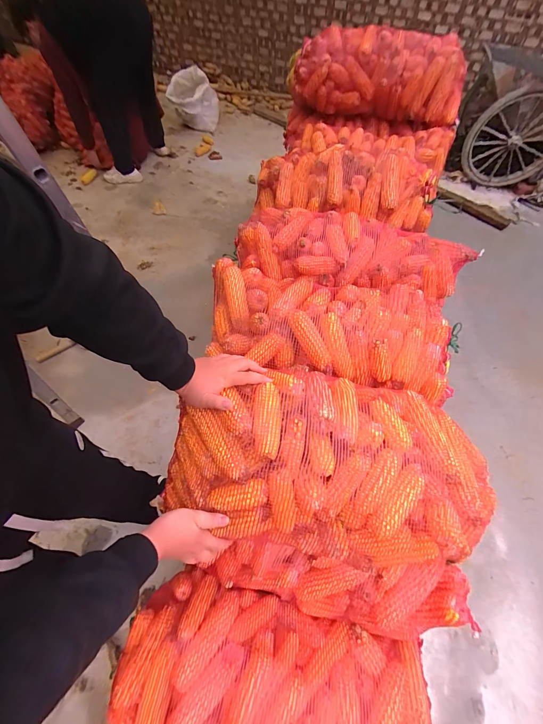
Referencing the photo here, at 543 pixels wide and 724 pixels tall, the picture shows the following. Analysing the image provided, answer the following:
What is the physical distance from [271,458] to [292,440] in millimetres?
46

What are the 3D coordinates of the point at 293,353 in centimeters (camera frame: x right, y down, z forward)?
(5.1, -2.1, 72.0)

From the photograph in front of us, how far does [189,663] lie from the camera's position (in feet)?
1.90

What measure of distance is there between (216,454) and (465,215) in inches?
102.18

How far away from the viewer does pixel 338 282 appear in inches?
33.44

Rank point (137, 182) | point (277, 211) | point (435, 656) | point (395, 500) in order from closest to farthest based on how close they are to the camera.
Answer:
point (395, 500) < point (277, 211) < point (435, 656) < point (137, 182)

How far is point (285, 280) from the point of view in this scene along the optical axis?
0.82 meters

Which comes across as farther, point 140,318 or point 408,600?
point 408,600

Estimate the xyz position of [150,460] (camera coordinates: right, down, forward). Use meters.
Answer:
(-0.511, 0.419, 1.285)

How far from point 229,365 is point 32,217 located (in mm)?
363

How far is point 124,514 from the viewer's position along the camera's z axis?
986mm

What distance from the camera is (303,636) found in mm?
643

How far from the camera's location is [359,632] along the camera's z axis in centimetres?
63.2

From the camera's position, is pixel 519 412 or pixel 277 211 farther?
pixel 519 412

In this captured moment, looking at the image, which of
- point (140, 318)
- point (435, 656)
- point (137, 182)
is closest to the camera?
point (140, 318)

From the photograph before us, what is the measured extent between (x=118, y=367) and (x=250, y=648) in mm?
1198

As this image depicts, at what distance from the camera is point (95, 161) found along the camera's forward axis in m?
2.09

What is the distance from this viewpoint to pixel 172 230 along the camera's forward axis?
1934 mm

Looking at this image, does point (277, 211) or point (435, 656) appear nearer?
point (277, 211)

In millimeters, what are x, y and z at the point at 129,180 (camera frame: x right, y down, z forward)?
(-954, -1219, 2038)

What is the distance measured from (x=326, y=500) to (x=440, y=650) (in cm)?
97.8

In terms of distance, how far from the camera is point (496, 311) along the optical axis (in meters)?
1.88

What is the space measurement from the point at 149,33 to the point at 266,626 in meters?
2.99
